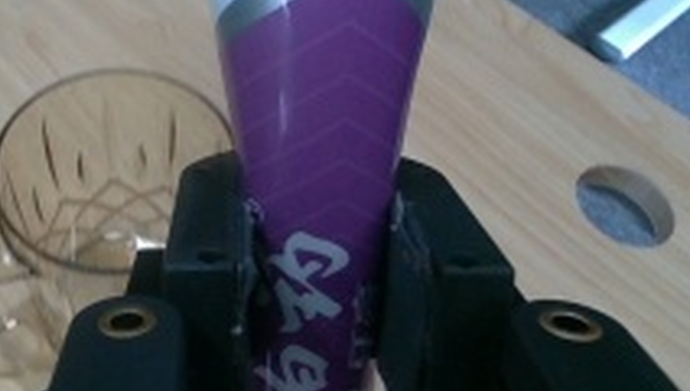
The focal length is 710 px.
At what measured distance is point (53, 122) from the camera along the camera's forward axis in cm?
23.2

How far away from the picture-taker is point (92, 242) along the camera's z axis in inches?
11.19

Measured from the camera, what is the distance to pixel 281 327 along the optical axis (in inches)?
3.54

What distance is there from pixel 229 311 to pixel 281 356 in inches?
0.69

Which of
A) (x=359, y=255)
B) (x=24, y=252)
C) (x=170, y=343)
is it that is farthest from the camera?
(x=24, y=252)

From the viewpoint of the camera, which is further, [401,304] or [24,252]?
[24,252]

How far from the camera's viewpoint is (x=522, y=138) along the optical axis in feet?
1.306

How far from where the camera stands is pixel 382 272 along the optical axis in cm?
9.3

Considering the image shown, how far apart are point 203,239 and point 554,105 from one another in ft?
1.205

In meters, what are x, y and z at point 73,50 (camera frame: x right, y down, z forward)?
(-0.148, -0.079, 0.367)

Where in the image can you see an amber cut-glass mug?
(86, 174)

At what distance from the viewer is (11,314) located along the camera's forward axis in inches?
10.82

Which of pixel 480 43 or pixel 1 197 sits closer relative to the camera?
pixel 1 197

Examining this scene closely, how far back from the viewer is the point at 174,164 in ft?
0.898

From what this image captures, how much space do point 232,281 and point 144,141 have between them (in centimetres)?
20.1

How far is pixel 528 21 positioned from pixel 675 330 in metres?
0.204

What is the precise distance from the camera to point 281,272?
0.290ft

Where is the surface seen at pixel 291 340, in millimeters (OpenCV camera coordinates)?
(-7, 18, 90)
